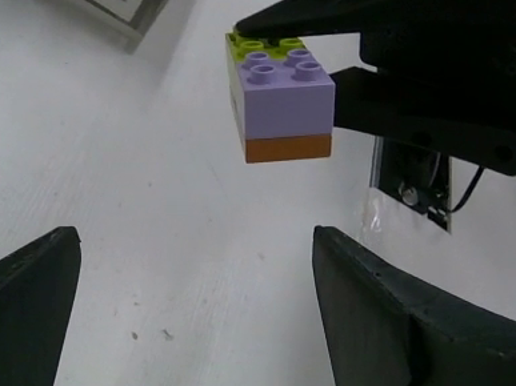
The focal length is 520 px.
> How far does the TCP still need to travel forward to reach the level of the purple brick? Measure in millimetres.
roughly 53 millimeters
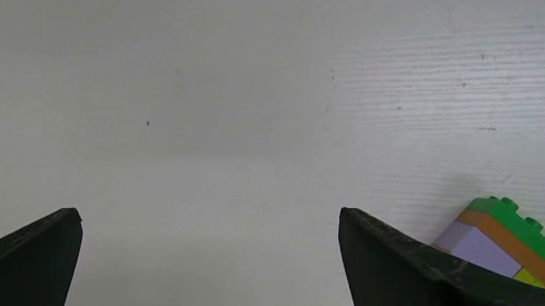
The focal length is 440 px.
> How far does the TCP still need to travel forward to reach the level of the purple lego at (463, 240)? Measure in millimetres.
roughly 35 millimeters
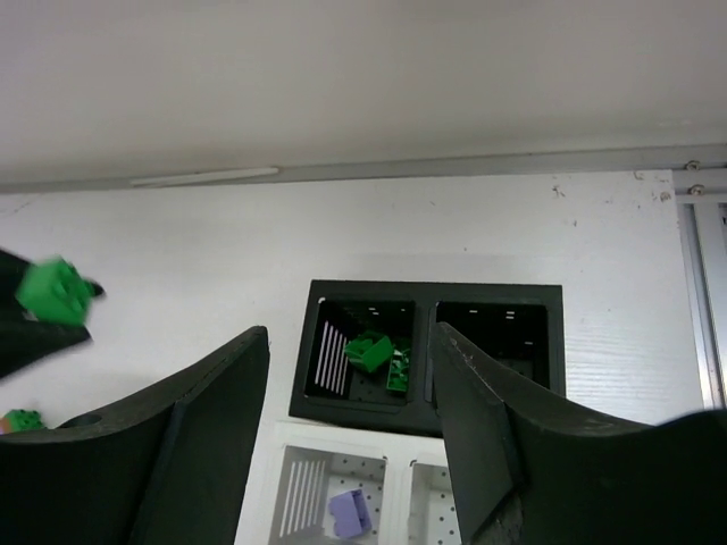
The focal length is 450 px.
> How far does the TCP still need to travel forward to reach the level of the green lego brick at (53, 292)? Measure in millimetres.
roughly 83 millimeters
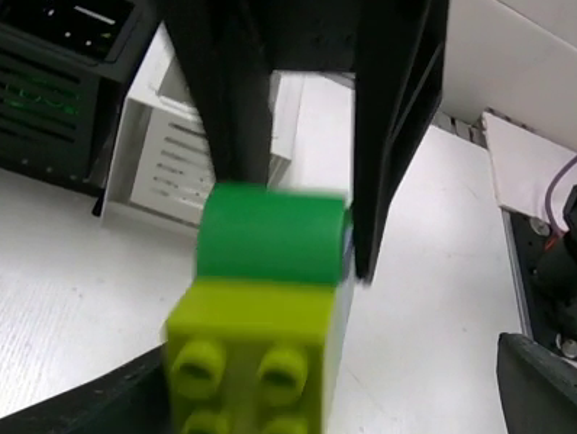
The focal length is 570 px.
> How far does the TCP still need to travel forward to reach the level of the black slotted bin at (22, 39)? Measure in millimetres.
roughly 236 millimeters
